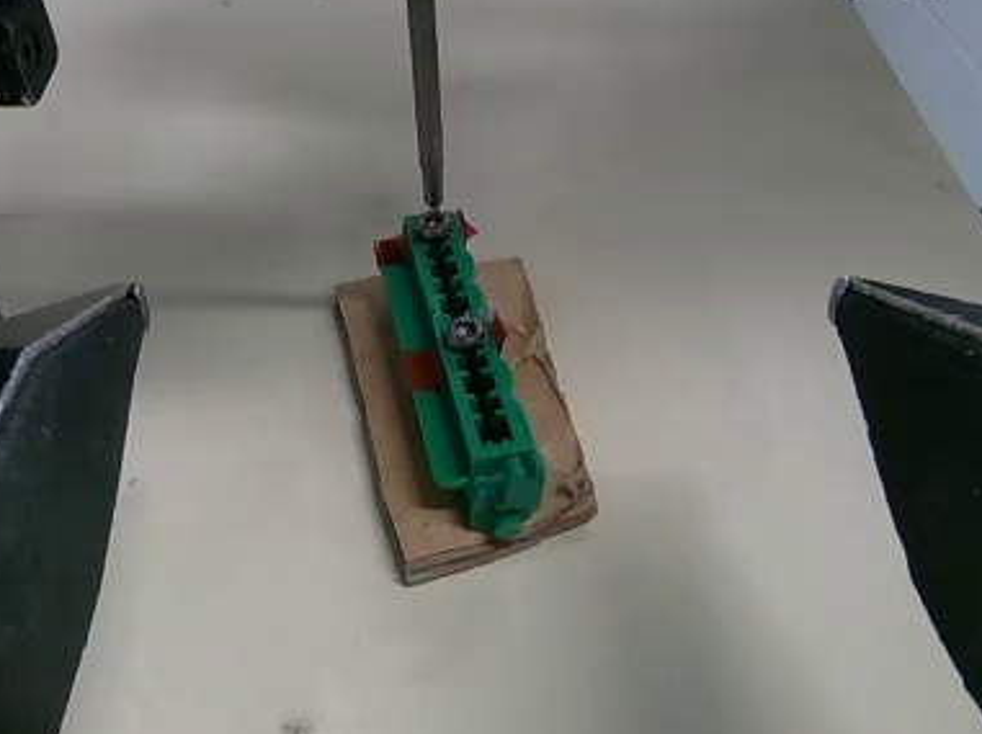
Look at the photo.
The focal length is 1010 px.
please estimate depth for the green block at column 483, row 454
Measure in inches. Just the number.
4.8

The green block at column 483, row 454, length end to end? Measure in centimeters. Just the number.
4.7

